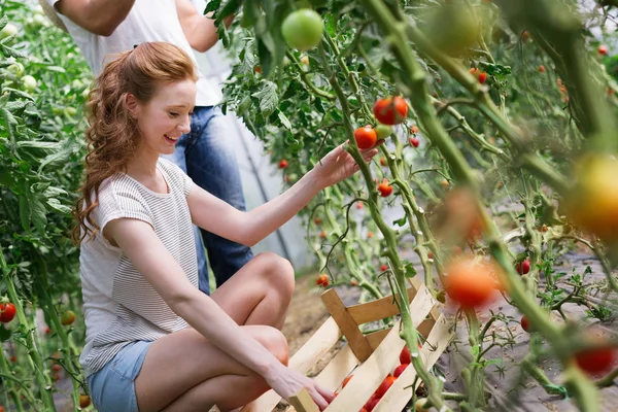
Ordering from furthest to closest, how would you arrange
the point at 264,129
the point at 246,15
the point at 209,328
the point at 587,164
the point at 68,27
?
the point at 264,129 → the point at 68,27 → the point at 209,328 → the point at 246,15 → the point at 587,164

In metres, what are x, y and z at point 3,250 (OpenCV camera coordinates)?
(-0.94, 0.14, 2.16)

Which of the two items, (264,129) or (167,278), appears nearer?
(167,278)

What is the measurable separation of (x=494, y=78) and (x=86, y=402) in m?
1.57

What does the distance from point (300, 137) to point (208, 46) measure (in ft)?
1.43

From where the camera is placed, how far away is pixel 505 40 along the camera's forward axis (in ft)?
6.48

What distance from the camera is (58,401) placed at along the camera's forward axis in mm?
2914

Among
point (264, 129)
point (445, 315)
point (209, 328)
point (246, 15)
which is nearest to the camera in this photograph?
point (246, 15)

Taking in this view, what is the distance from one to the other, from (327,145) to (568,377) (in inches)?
64.6

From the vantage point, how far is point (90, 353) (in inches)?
60.1

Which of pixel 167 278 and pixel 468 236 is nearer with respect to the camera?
pixel 468 236

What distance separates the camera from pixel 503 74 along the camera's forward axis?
1.41m

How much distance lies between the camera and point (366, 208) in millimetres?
3586

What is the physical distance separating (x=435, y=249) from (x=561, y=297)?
43 centimetres

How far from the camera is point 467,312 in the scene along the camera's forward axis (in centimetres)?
103

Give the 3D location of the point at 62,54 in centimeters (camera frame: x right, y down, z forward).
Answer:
(-107, -66, 305)

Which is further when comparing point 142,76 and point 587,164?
point 142,76

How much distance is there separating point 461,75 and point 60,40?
2771mm

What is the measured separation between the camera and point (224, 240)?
2.09m

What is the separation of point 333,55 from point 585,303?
2.48 ft

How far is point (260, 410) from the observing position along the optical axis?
5.20 feet

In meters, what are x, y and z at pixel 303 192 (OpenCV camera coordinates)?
(-0.01, -0.03, 1.59)

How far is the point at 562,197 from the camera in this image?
2.20ft
